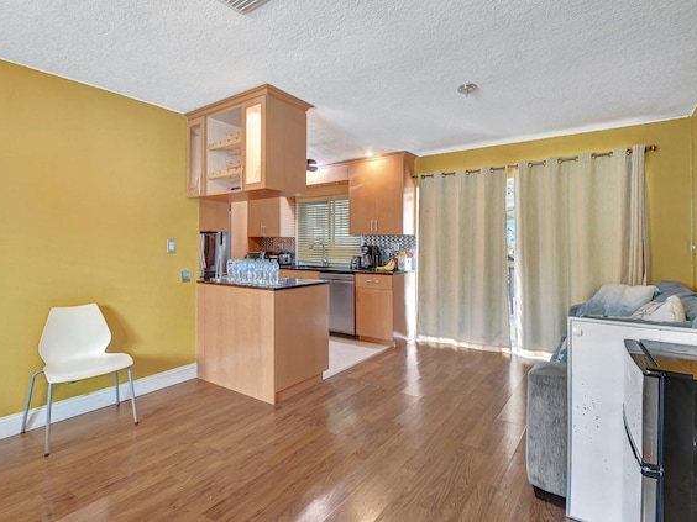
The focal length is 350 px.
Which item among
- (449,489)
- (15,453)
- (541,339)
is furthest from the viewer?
(541,339)

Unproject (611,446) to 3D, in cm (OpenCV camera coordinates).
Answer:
(112, 79, 143)

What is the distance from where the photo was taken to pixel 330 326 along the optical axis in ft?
16.4

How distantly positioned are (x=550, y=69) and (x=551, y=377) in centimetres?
210

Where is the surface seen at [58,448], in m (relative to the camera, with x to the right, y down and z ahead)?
(-1.80, 1.17, 2.27)

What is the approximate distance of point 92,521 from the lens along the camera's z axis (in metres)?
1.65

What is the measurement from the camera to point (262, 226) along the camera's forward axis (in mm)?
5982

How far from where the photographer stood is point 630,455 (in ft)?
3.95

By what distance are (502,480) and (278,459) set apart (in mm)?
1264

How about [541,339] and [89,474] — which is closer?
[89,474]

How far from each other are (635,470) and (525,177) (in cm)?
333

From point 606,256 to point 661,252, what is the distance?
0.46 meters

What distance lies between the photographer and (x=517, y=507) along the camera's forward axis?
164 cm

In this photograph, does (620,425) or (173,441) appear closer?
(620,425)

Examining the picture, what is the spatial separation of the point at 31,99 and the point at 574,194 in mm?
4739

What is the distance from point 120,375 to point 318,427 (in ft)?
5.86

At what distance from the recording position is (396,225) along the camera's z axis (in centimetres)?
461

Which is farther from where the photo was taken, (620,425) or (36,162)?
(36,162)

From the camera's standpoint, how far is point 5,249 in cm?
244

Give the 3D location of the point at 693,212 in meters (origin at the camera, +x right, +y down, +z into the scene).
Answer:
(3.14, -0.44, 3.02)

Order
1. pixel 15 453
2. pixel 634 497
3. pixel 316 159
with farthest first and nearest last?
1. pixel 316 159
2. pixel 15 453
3. pixel 634 497

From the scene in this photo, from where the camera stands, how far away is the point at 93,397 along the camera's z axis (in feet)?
9.16

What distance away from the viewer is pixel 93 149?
282 centimetres
